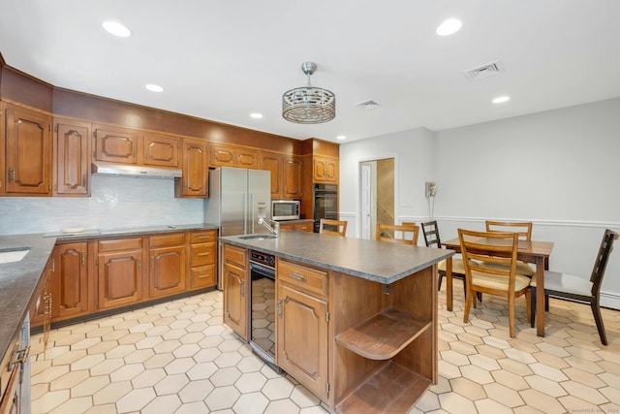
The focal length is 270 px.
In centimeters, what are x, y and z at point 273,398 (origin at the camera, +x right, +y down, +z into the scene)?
(-23, 121, 173)

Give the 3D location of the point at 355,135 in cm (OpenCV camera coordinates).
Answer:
(79, -125, 473)

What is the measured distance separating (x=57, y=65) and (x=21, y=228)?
174 cm

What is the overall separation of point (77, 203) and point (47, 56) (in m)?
1.62

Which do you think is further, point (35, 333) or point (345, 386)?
point (35, 333)

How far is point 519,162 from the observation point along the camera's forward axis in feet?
12.4

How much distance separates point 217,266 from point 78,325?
1491 mm

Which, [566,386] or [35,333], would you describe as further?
[35,333]

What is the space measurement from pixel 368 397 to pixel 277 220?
3201 mm

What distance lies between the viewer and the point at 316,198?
16.4 feet

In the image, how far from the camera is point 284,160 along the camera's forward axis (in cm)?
485

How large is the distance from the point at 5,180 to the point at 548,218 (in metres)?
5.95

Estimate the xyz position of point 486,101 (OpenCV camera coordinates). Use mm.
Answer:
(2072, -1237, 3184)

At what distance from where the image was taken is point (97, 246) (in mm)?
2803

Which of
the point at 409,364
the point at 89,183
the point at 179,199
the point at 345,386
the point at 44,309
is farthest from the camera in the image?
the point at 179,199

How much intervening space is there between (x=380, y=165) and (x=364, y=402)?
5.89 m

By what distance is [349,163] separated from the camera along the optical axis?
5.27 meters

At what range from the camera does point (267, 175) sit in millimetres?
4191

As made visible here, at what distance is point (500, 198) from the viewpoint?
12.9 feet

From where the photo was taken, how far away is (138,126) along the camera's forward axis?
3289 millimetres

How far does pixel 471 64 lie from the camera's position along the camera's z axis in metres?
2.31

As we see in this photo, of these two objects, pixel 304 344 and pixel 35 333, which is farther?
pixel 35 333

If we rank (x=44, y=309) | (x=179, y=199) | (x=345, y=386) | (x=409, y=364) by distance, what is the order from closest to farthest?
(x=345, y=386)
(x=409, y=364)
(x=44, y=309)
(x=179, y=199)
